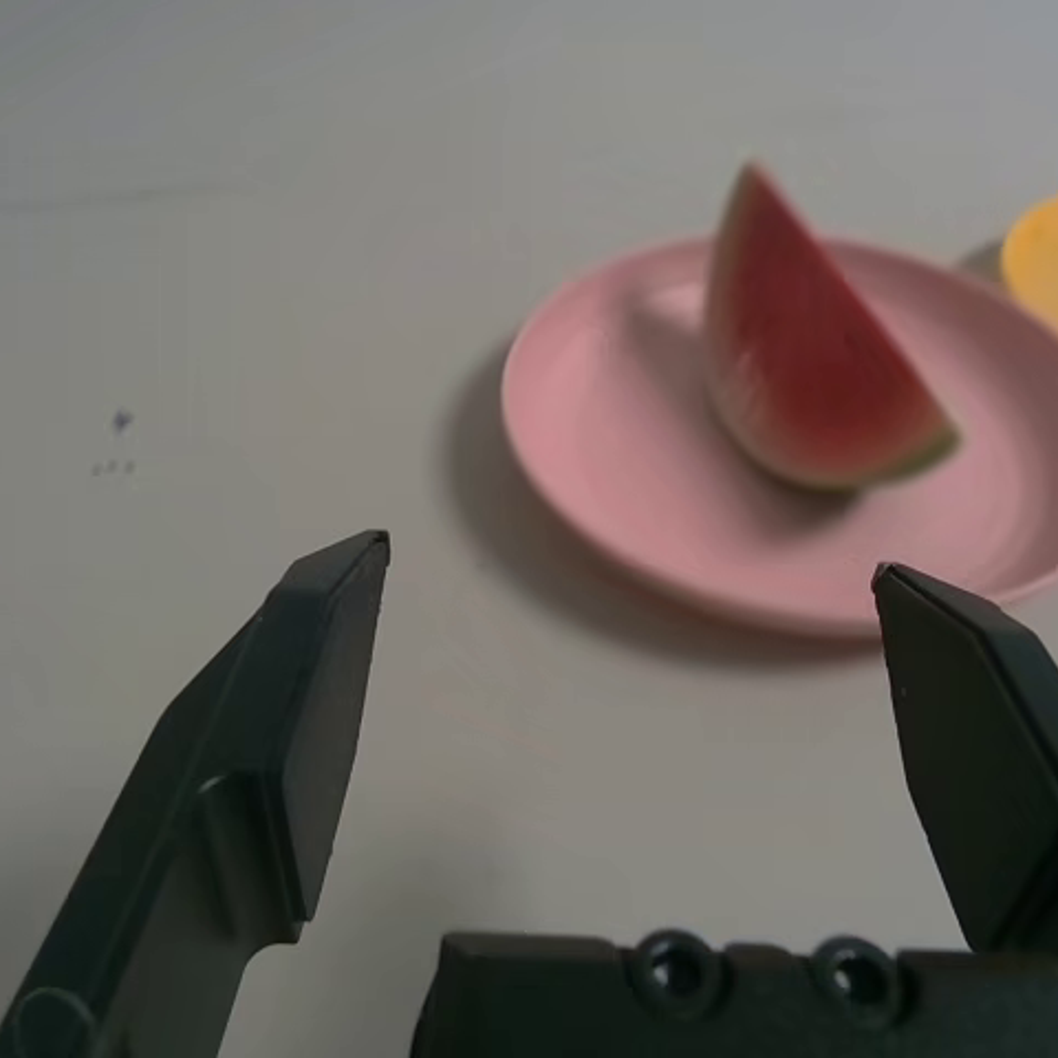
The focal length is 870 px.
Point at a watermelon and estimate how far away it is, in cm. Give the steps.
Location: (814, 386)
Endpoints: (717, 408), (861, 298)
Size in the image = sqrt((861 - 717)^2 + (408 - 298)^2) = 181 px
Actual size ≈ 5.4 cm
Depth = focal length * actual size / size in the image = 870 * 5.4 / 181 = 26.0 cm
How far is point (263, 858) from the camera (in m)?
0.09
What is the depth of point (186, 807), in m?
0.07
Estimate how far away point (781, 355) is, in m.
0.27
